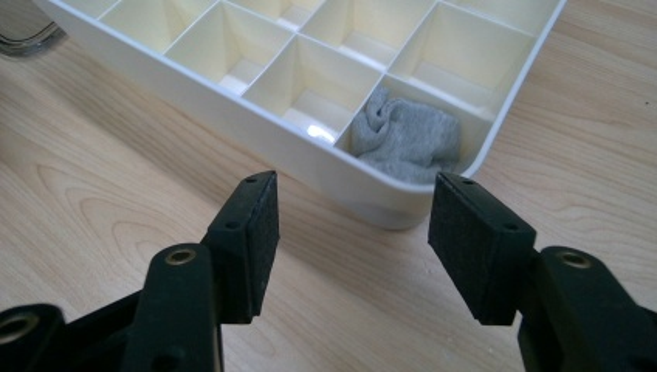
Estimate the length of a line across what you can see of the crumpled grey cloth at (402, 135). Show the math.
Actual span ≈ 5.9 cm
Opposite edges: (358, 113), (455, 162)
Span in the image = √((455 - 358)² + (162 - 113)²) = 109 px
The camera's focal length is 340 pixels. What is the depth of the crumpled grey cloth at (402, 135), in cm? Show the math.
Distance from the camera = focal length · actual span / span in the image = 340 · 5.9 / 109 = 18.4 cm
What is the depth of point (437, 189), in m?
0.10
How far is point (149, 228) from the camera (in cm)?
20.3
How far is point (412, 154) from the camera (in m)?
0.18
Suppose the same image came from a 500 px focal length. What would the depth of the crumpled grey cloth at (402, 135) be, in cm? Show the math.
Distance from the camera = focal length · actual span / span in the image = 500 · 5.9 / 109 = 27.1 cm
